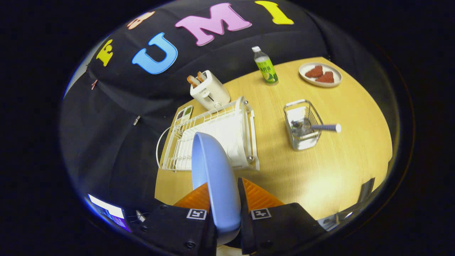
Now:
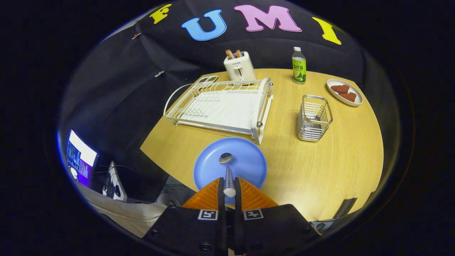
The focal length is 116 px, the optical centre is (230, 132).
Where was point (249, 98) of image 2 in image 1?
[230, 125]
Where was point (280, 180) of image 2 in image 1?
[293, 195]
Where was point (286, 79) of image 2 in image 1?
[258, 84]
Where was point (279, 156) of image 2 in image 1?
[283, 174]
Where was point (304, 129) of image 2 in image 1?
[297, 143]
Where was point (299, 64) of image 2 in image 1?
[265, 65]
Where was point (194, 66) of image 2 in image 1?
[167, 101]
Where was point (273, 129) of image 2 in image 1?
[266, 148]
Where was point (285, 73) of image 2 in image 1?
[255, 77]
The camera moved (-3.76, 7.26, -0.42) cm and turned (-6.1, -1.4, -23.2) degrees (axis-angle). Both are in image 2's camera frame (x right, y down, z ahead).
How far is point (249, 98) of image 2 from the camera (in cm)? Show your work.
Same point in image 1: (230, 125)
Lens distortion: too large to triangulate
Estimated depth: about 44.9 cm
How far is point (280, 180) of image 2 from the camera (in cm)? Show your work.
Same point in image 1: (293, 195)
Lens distortion: too large to triangulate
Estimated depth: about 23.8 cm
